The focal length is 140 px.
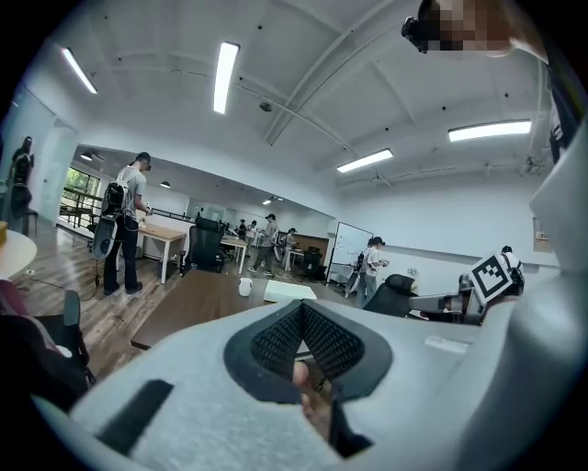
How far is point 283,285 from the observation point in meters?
0.954

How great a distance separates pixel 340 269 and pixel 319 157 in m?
3.036

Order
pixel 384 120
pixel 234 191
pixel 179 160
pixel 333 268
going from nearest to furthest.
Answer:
pixel 384 120
pixel 179 160
pixel 333 268
pixel 234 191

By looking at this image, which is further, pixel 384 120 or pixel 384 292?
pixel 384 120

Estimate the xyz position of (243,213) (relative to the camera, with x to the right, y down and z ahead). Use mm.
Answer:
(-2106, -685, 4976)

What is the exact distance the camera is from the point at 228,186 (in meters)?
4.614

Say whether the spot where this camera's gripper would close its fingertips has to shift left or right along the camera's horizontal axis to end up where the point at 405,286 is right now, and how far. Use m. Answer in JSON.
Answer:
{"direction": "right", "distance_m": 1.012}

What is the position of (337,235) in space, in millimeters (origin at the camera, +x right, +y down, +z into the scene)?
(818, 64, 2869)

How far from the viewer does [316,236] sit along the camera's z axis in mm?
5010

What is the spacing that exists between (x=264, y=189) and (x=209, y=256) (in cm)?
204.5

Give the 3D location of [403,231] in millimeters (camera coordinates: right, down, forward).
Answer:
(2377, -15, 2713)

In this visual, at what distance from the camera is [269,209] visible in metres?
5.499

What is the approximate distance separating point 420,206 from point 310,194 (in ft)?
9.084

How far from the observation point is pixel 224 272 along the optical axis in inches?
114.86

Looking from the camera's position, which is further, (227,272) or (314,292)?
(227,272)

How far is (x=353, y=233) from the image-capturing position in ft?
10.005

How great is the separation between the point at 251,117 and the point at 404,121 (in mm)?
3098

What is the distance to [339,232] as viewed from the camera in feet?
9.482

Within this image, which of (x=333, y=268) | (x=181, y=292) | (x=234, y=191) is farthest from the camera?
(x=234, y=191)

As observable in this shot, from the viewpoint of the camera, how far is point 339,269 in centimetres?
342.5

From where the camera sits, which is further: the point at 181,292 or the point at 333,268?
the point at 333,268

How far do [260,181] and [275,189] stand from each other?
410mm

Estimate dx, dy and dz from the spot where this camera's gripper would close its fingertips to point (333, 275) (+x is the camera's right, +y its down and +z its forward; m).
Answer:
(0.966, 1.193, 3.696)

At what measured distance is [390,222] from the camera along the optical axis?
3.007m

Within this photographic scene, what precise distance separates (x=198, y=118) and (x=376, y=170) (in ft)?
13.978

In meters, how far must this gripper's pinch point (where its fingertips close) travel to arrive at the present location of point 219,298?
0.763

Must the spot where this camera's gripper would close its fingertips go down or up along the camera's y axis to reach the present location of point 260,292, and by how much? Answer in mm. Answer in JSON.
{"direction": "down", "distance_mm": 356}
